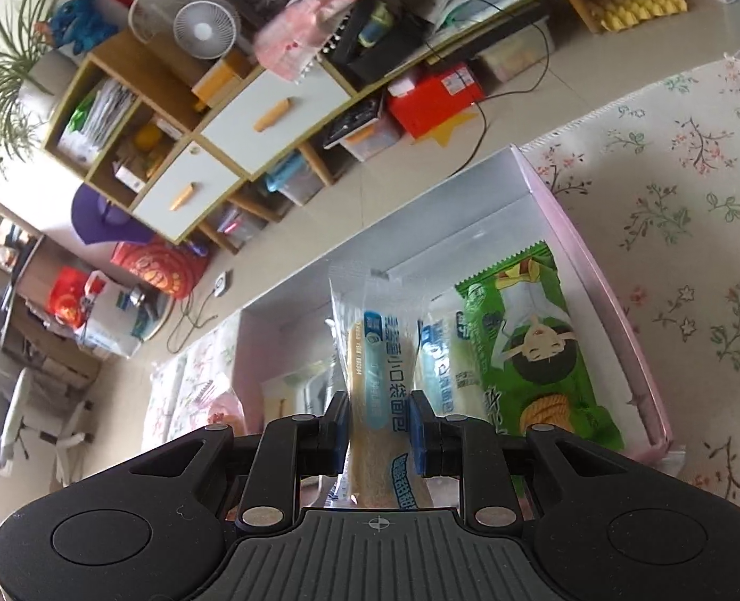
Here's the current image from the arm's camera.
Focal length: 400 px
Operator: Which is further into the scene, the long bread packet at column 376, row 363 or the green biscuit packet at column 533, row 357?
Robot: The green biscuit packet is farther.
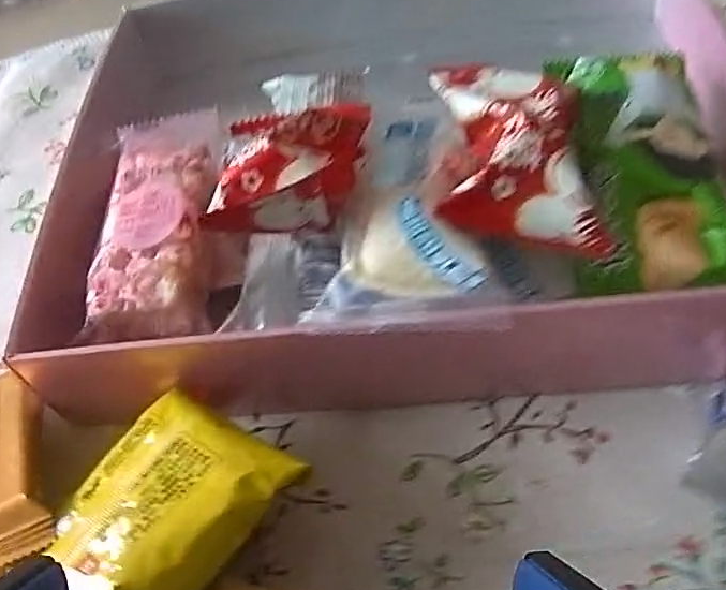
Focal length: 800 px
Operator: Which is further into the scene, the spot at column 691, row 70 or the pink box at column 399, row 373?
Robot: The spot at column 691, row 70 is farther.
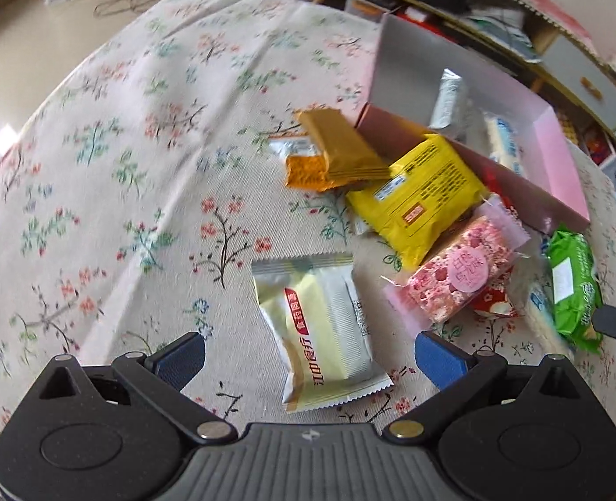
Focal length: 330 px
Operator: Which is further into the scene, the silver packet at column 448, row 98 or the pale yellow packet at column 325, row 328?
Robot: The silver packet is farther.
